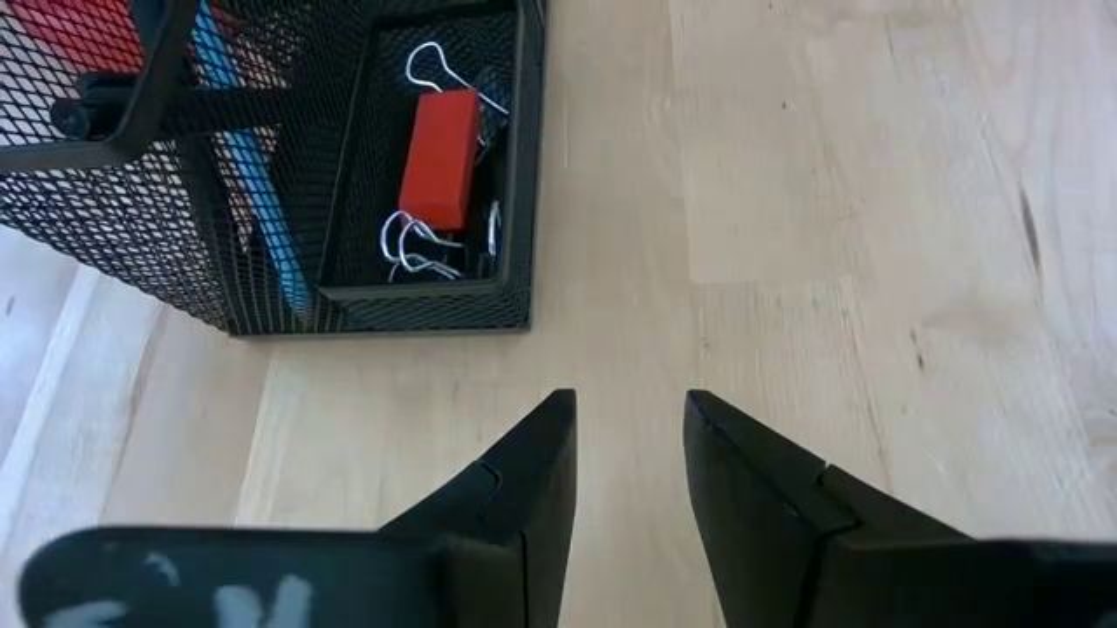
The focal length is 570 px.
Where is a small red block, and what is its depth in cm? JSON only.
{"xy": [442, 157], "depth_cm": 17.4}
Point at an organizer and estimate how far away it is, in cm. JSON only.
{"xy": [208, 262], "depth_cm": 15.5}
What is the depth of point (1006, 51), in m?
0.190
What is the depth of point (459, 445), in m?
0.169
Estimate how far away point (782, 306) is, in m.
0.170
